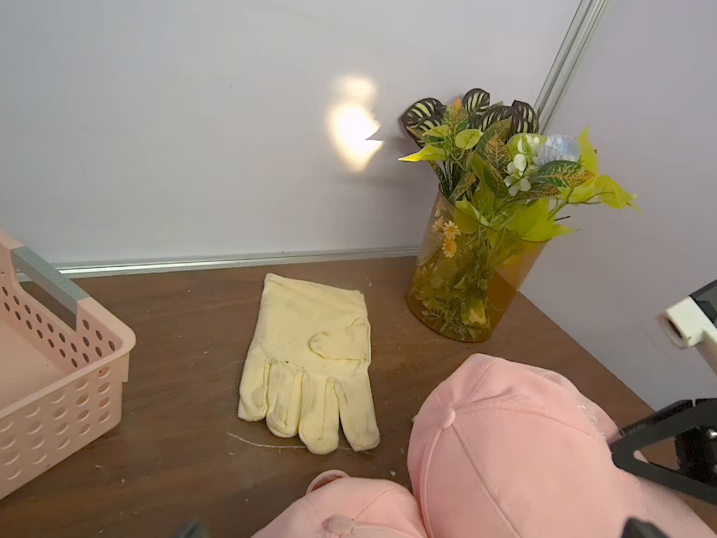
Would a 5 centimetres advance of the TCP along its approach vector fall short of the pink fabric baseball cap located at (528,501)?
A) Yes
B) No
A
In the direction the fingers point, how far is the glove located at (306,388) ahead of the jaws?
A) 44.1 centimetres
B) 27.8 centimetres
B
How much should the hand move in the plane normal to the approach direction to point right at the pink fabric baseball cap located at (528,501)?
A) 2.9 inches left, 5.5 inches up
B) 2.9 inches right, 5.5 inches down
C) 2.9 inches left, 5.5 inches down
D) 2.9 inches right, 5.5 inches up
B
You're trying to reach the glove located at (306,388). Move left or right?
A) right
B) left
B
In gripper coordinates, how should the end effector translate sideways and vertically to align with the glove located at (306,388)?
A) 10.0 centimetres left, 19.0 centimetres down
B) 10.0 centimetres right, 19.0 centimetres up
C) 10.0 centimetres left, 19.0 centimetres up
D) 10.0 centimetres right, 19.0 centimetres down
A
